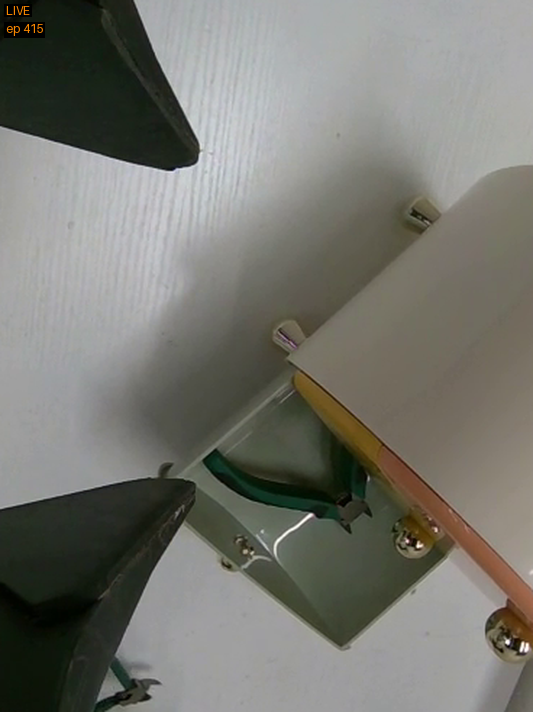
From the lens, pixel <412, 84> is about 37 cm away.
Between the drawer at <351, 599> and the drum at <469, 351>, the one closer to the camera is the drum.
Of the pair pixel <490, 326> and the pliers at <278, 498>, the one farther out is the pliers at <278, 498>.
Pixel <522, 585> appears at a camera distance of 20 cm.
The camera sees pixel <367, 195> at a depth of 38 cm.
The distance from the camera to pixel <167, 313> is 37 cm.
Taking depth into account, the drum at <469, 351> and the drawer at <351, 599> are 25 cm apart.
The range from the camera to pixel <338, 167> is 37 cm.
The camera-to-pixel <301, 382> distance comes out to 29 cm.
